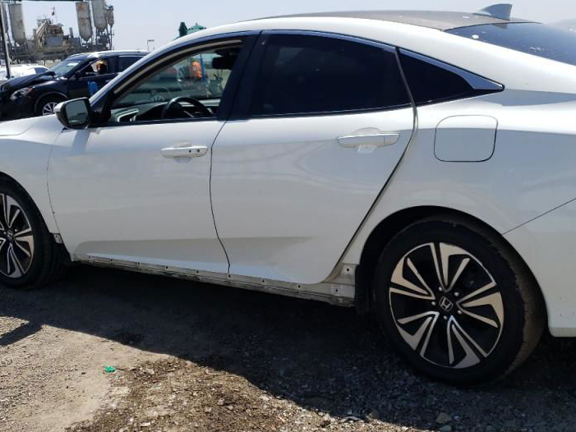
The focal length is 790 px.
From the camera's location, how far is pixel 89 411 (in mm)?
3619

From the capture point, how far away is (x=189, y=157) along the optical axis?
4152 mm

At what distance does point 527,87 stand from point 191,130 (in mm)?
1807

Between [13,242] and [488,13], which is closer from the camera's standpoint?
[488,13]

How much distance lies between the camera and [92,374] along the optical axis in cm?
401

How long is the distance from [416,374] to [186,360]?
1191 mm

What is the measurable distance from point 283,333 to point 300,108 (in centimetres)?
126

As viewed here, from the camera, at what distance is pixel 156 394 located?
3.72 m

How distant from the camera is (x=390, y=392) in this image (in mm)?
3505

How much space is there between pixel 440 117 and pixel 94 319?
254 centimetres

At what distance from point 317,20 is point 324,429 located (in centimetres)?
200

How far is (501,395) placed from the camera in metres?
3.34

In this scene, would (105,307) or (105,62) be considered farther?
(105,62)

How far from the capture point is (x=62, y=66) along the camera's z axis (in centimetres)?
2013

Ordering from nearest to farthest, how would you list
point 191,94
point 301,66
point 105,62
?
point 301,66 → point 191,94 → point 105,62

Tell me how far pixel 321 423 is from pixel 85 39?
67.7m

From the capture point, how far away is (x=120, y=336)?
4490 millimetres

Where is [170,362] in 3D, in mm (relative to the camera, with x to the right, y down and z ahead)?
(-585, 738, 4061)

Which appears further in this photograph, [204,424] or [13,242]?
[13,242]

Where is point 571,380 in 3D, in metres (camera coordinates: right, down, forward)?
(1.26, 0.73, 3.40)

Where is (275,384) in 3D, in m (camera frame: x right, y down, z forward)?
(-0.05, 0.79, 3.72)

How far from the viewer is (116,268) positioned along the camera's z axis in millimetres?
5060

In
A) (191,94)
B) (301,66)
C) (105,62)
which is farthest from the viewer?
(105,62)
